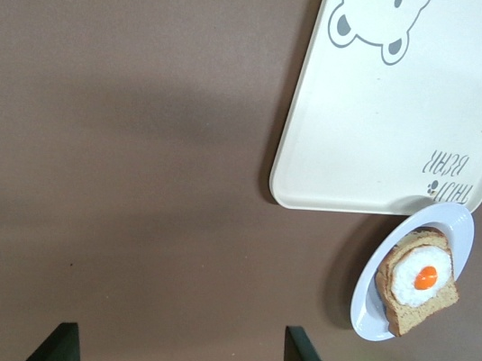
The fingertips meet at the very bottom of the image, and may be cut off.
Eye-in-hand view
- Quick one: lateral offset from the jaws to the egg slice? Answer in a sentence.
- Seen from the wrist camera, the egg slice is offset from the fingertips by 29.7 cm to the right.
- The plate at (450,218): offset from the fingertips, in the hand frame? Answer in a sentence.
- Measured from the fingertips in the gripper frame, the plate at (450,218) lies 33.0 cm to the right, 3.0 cm up and 29.0 cm forward.
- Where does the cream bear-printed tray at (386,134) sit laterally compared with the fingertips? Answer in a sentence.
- Seen from the wrist camera, the cream bear-printed tray is offset from the fingertips by 21.0 cm to the right.
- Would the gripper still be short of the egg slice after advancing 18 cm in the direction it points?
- yes
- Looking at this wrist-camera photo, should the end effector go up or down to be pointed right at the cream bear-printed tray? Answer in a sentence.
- For the jaws to point directly at the cream bear-printed tray, the camera frame direction is up.
